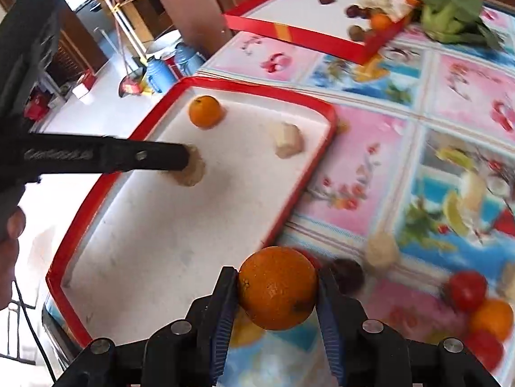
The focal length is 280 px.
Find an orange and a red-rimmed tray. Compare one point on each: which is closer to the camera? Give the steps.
Orange: at (278, 280), depth ~ 10.5 cm
Red-rimmed tray: at (288, 12), depth ~ 39.1 cm
Compare the depths: 10.5 < 39.1
Closer to the camera: orange
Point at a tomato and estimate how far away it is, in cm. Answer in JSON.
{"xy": [465, 290], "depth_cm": 13.9}
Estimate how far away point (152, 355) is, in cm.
6.3
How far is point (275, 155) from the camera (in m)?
0.254
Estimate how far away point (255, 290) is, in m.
0.106
